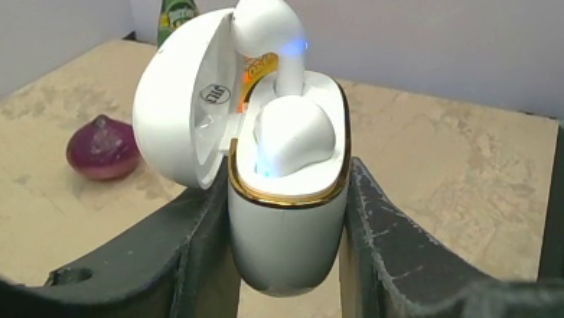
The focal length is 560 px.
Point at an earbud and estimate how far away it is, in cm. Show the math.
Position in the image: (264, 22)
Edge pixels: (239, 2), (303, 73)
Size in pixels = √((303 − 239)² + (73 − 2)²) = 96 px
True size ≈ 2.1 cm
Distance = focal length × true size / size in pixels = 560 × 2.1 / 96 = 12.2 cm
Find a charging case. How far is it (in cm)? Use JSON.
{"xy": [191, 126], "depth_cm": 9.6}
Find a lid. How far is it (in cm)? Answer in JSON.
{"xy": [188, 94], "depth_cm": 9.7}
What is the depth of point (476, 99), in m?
0.771
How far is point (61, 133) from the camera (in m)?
0.682
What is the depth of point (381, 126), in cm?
67.8
